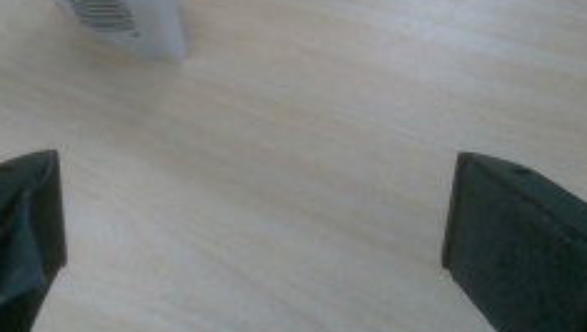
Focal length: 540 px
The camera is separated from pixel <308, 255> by 16 centimeters.
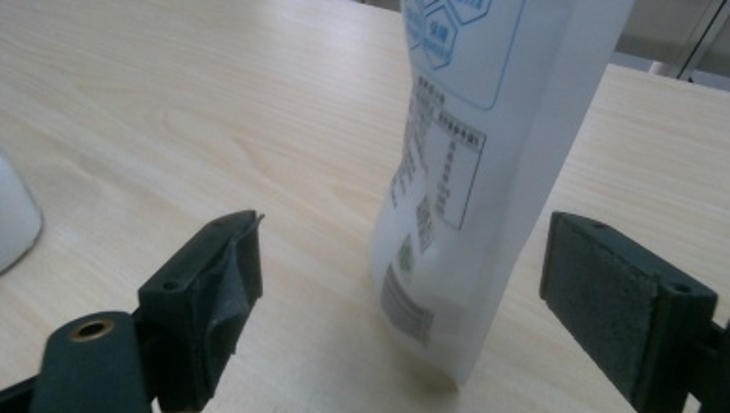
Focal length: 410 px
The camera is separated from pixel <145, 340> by 7 centimeters.
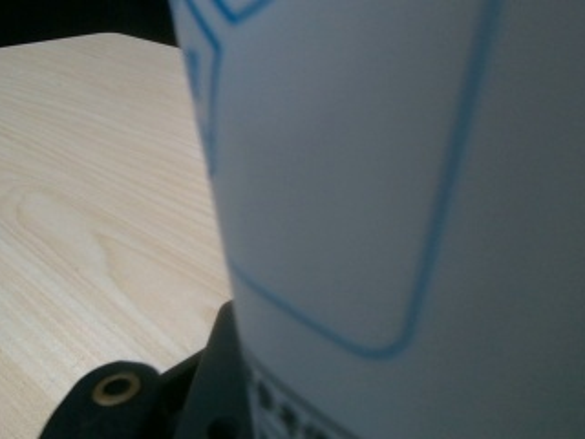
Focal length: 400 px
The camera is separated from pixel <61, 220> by 23 centimeters.
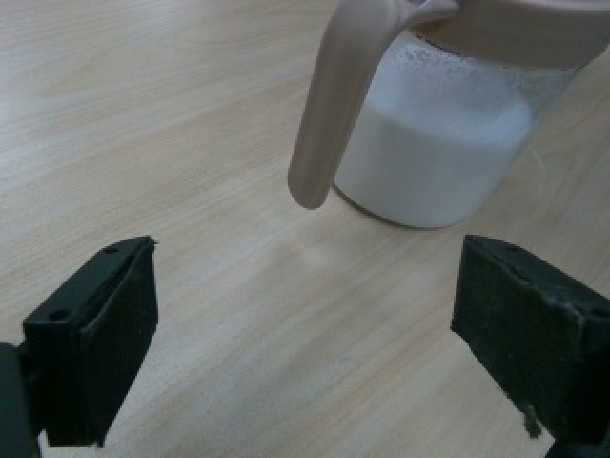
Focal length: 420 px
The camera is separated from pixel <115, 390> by 7 centimeters.
